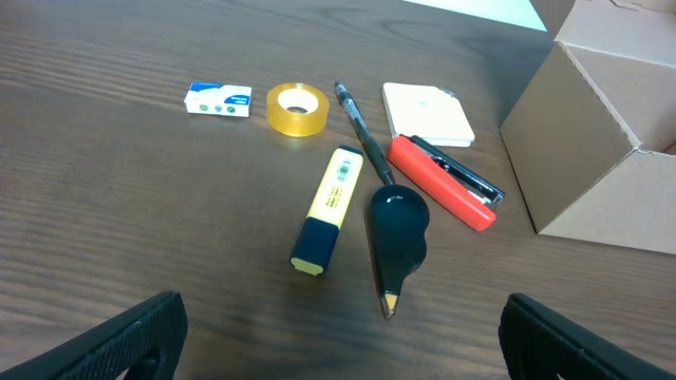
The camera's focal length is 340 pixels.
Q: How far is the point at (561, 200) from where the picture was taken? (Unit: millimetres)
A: 261
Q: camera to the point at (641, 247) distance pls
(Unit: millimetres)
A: 289
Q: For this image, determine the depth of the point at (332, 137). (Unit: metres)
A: 0.311
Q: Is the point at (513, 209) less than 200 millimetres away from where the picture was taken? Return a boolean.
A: false
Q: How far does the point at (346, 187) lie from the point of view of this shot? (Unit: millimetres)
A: 256
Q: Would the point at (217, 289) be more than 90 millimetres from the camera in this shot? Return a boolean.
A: true
